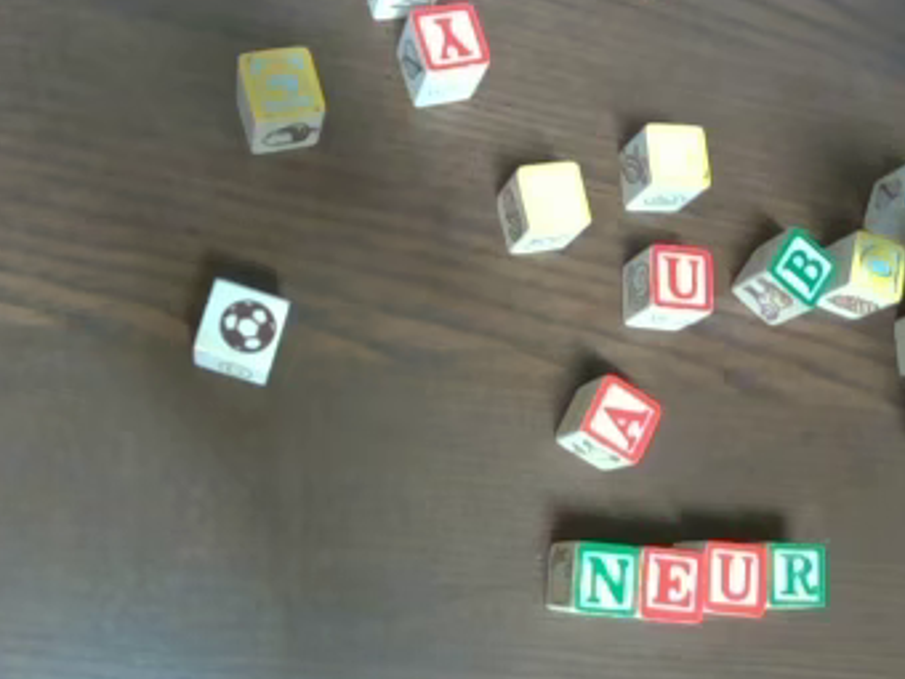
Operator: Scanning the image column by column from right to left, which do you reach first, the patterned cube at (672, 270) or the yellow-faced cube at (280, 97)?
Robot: the patterned cube
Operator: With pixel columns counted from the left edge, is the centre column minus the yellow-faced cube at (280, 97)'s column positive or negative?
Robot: positive
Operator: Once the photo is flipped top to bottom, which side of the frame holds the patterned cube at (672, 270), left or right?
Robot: right
